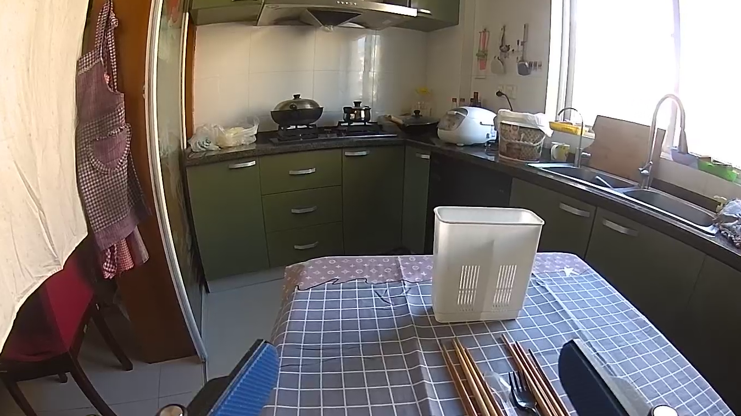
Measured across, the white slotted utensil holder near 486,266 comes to 143 millimeters.
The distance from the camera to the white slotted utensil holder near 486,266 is 451 millimeters.
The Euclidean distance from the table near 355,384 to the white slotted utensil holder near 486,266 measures 230 millimeters.
